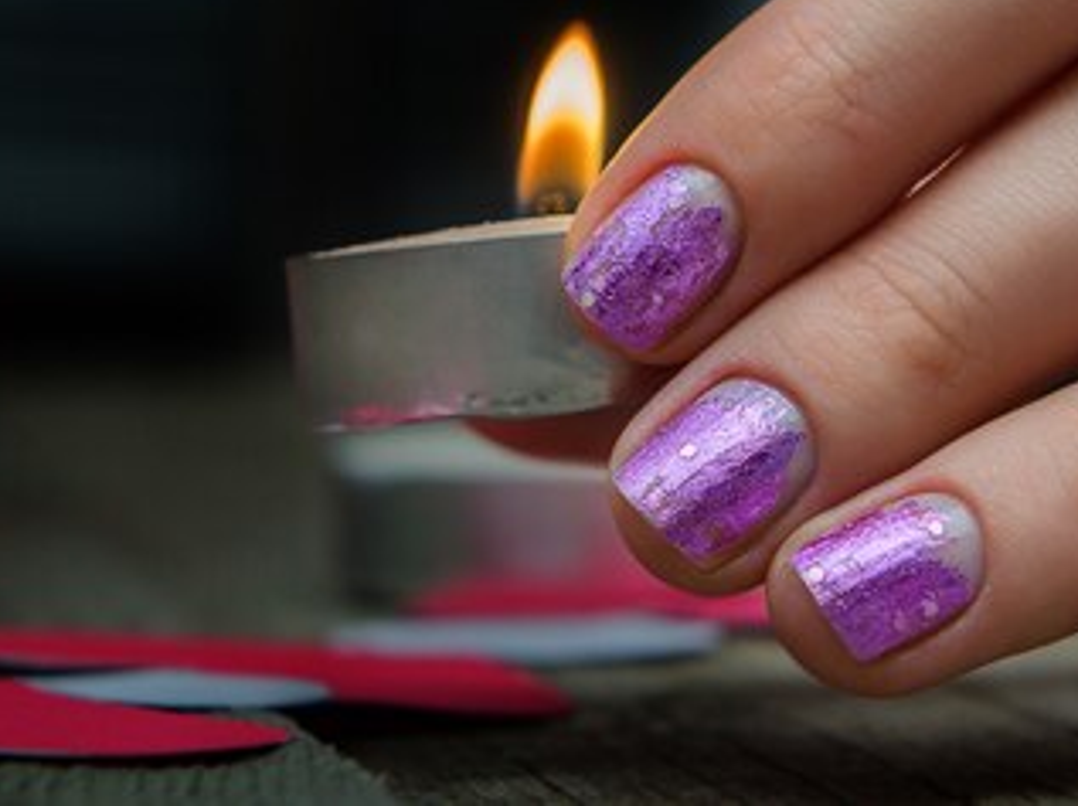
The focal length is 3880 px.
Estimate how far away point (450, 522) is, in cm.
44.1
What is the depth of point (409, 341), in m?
0.32
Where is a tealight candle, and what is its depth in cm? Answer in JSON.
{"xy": [467, 294], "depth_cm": 32.0}
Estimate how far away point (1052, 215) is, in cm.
33.7
